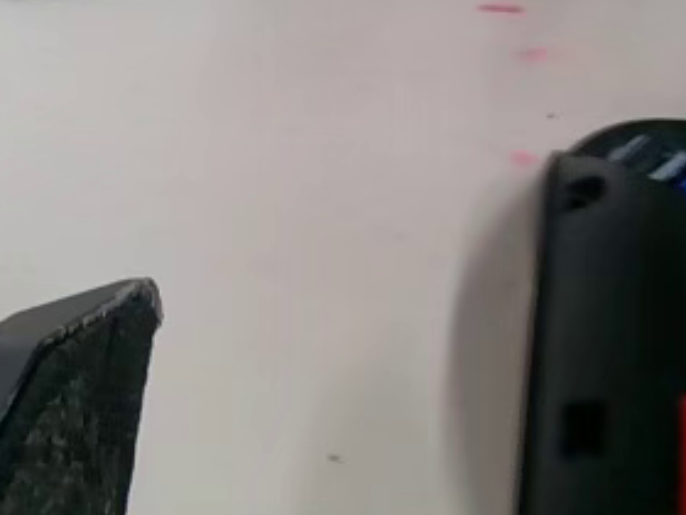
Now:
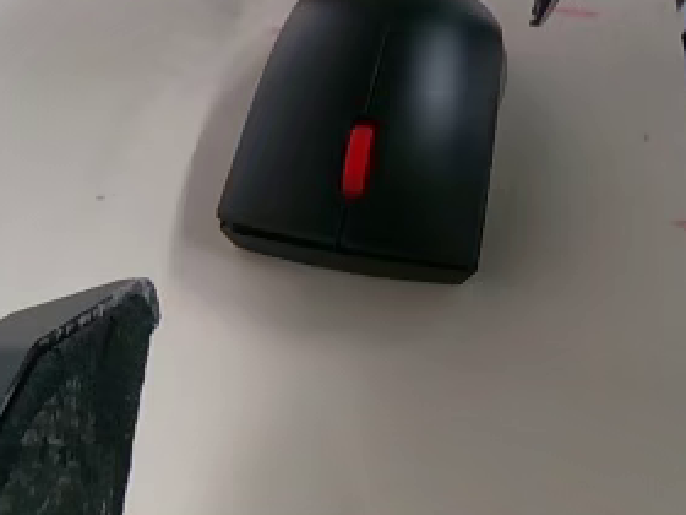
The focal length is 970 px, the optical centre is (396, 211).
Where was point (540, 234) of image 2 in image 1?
out of view
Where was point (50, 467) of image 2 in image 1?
on the gripper
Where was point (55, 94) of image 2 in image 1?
[264, 287]
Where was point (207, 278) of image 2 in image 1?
out of view
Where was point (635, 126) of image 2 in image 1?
out of view
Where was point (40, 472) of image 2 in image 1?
on the gripper
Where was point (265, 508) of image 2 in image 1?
out of view
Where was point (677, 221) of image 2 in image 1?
out of view
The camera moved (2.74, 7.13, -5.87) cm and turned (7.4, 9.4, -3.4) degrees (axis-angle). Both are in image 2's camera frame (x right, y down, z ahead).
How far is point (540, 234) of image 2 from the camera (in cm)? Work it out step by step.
Match in image 1: out of view, so can't triangulate
Depth by eye ≈ 23.3 cm
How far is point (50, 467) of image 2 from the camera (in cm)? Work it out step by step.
Match in image 1: it moves with the camera, so can't triangulate
Depth by eye ≈ 7.3 cm
